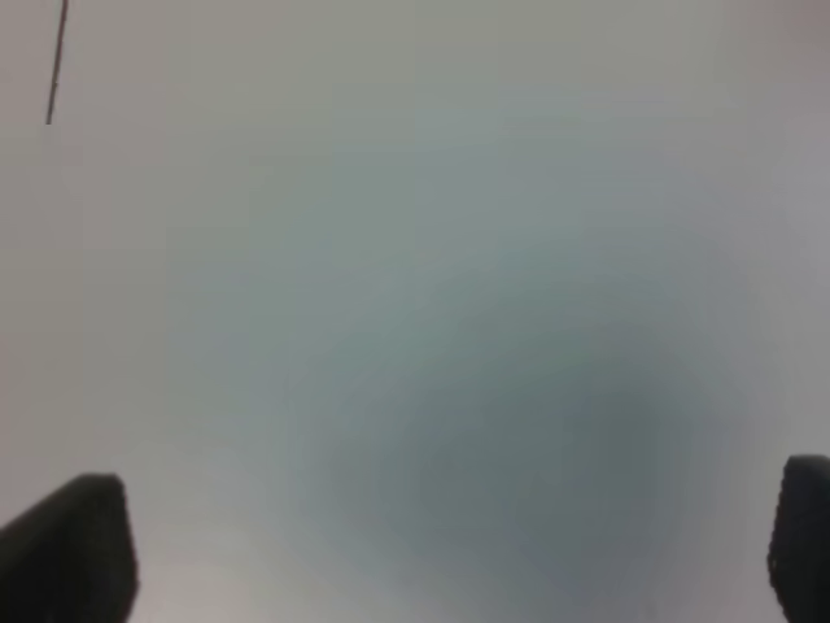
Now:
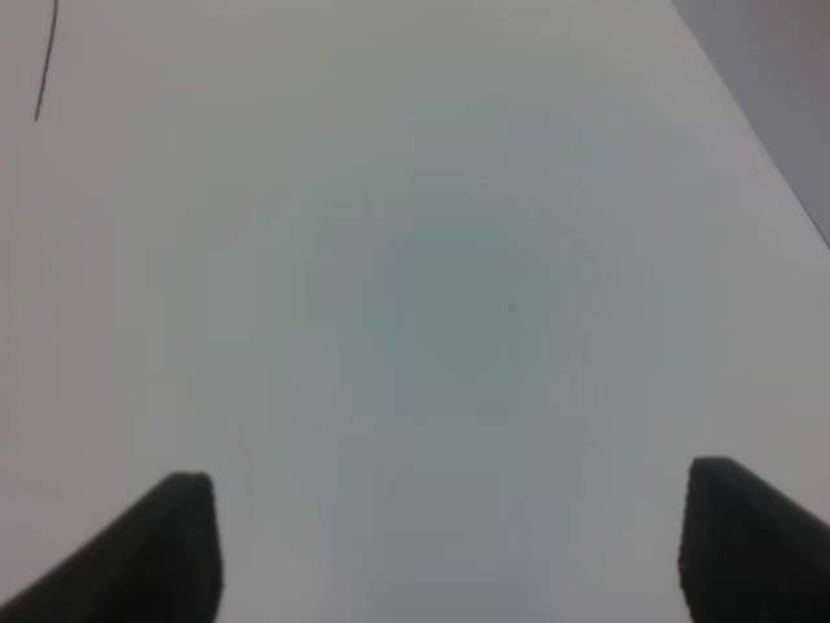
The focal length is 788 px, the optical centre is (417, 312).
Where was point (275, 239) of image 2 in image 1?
[380, 421]
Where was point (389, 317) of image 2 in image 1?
[506, 585]
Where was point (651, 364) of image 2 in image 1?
out of view
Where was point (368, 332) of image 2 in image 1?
[477, 606]
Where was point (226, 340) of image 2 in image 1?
[300, 587]
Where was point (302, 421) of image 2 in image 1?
out of view
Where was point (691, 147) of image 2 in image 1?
out of view
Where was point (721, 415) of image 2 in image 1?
out of view
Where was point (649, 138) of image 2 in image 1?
out of view
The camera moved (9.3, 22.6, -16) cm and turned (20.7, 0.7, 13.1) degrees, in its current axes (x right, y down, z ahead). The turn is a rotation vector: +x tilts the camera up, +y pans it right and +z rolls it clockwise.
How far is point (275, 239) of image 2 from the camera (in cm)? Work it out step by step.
In image 1: (380, 421)
Lens distortion: small
With the camera's turn undone = (380, 421) rotated by (-20.7, -0.7, -13.1) degrees = (430, 746)
Parallax in y = 746 - 239 = 507 px
Pixels from centre = 746 - 312 = 434 px
Depth = (focal length · move down - pixels from centre · move ahead) / parallax = (788 · 22.6 - 434 · (-16)) / 507 = (17808.8 - (-6944)) / 507 = 24752.8 / 507 = 48.8 cm
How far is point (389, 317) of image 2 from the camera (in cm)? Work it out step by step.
In image 1: (506, 585)
Lens distortion: small
With the camera's turn undone = (506, 585) rotated by (-20.7, -0.7, -13.1) degrees = (625, 929)
Parallax in y = 929 - 317 = 612 px
Pixels from centre = 929 - 312 = 617 px
Depth = (focal length · move down - pixels from centre · move ahead) / parallax = (788 · 22.6 - 617 · (-16)) / 612 = (17808.8 - (-9872)) / 612 = 27680.8 / 612 = 45.2 cm
